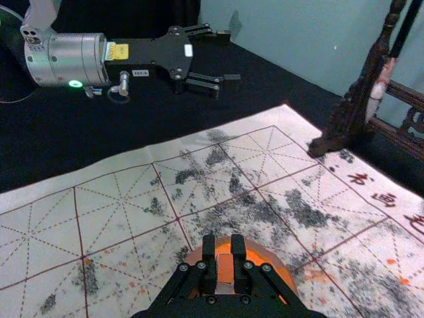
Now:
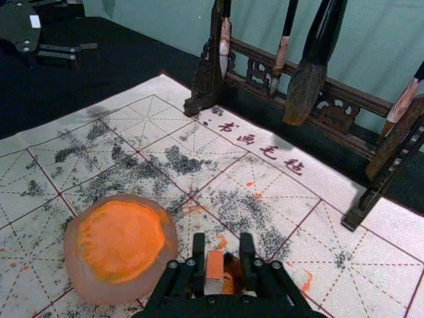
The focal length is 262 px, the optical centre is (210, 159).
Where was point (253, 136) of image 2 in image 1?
[394, 197]
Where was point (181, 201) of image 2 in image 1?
[302, 261]
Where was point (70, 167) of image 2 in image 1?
[188, 192]
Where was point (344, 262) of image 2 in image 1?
out of view
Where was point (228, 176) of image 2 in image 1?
[362, 244]
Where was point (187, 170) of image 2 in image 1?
[310, 223]
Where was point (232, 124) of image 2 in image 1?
[366, 176]
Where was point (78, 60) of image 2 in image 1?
[220, 91]
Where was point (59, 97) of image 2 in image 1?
[183, 115]
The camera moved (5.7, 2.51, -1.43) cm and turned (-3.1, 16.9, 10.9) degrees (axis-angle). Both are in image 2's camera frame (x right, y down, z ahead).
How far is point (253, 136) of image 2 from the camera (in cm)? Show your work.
Match in image 1: (394, 197)
Lens distortion: small
Corrected for the turn = (394, 197) rotated by (3.1, -16.9, -10.9) degrees = (298, 155)
Shift in x = 298 − 253 = 45 px
Pixels from centre = 298 − 210 = 88 px
Depth = (focal length × move right − pixels from centre × move ahead) / shift = (262 × 5.7 − 88 × (-1.43)) / 45 = (1493.4 − (-125.84)) / 45 = 1619.24 / 45 = 36.0 cm
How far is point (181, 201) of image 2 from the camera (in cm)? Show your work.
Match in image 1: (302, 261)
Lens distortion: small
Corrected for the turn = (302, 261) rotated by (3.1, -16.9, -10.9) degrees = (235, 229)
Shift in x = 235 − 181 = 54 px
Pixels from centre = 235 − 210 = 25 px
Depth = (focal length × move right − pixels from centre × move ahead) / shift = (262 × 5.7 − 25 × (-1.43)) / 54 = (1493.4 − (-35.75)) / 54 = 1529.15 / 54 = 28.3 cm
